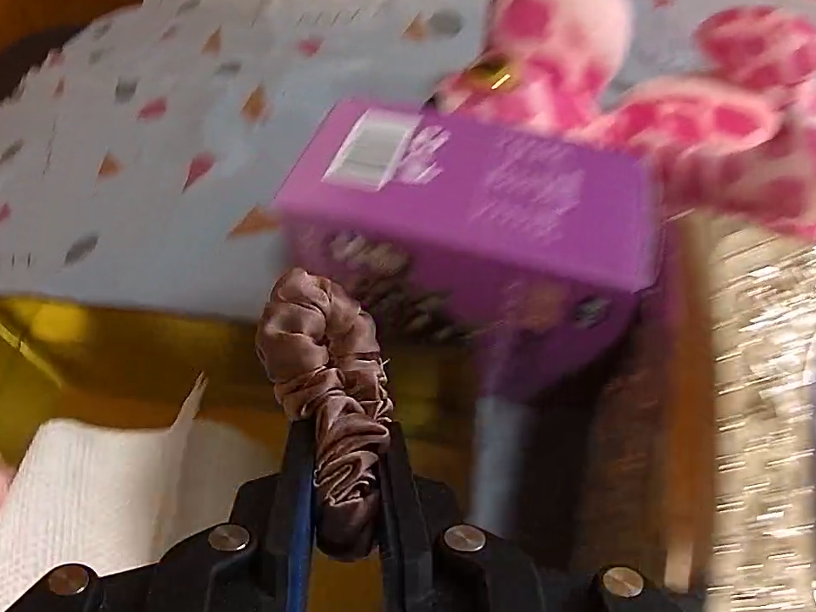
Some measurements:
(1) Would the claim 'the pink spotted plush toy @ x=536, y=86 sits to the left of the brown satin scrunchie @ x=315, y=339 from the camera's view' be accurate?
Solution: no
(2) If a push sent the brown satin scrunchie @ x=315, y=339 sliding away from the pink spotted plush toy @ x=536, y=86, which direction would it head from the camera's viewpoint, left or right?
Solution: left
(3) If depth is the z coordinate along the optical axis, pointing away from the lens, is the depth of the brown satin scrunchie @ x=315, y=339 higher than that of the pink spotted plush toy @ x=536, y=86?
Solution: no
